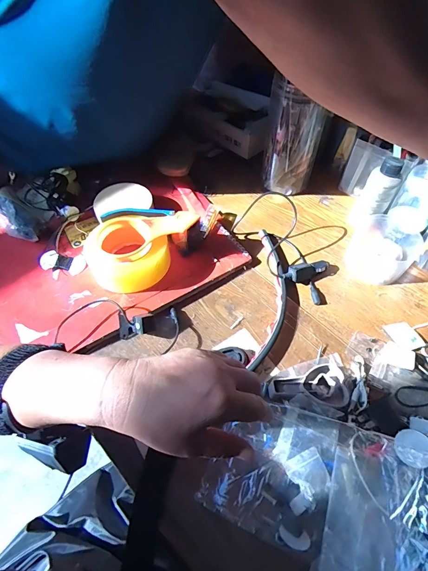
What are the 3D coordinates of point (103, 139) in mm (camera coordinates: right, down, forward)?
(-215, -286, 613)

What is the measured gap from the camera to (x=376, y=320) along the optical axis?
0.46m

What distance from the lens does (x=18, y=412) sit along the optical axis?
23.2 cm

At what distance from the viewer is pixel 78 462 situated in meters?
0.26

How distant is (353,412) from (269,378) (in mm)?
106

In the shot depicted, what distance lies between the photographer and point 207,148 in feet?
2.31

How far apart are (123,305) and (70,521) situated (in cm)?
32.0

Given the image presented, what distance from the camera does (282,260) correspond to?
1.701 feet

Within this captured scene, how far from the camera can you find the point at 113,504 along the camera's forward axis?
482mm

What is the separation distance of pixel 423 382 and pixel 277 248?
27.4 centimetres

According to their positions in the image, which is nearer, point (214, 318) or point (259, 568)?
point (259, 568)

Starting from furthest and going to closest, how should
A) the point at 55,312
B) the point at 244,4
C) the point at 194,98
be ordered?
the point at 194,98 → the point at 55,312 → the point at 244,4

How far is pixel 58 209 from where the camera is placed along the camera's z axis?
504mm

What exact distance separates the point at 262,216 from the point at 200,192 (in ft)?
0.42

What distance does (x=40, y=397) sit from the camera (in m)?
0.23

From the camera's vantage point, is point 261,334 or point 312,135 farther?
point 312,135

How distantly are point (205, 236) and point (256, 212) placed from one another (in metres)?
0.12

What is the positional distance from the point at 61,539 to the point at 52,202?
1.689ft

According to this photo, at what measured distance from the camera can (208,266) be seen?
494 millimetres

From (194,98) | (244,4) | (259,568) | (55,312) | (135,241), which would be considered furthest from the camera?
(194,98)

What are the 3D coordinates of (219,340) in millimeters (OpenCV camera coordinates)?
(8, 77, 445)

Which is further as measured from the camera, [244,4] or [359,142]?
[359,142]

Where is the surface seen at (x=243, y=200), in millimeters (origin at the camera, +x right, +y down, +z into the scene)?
(58, -168, 620)
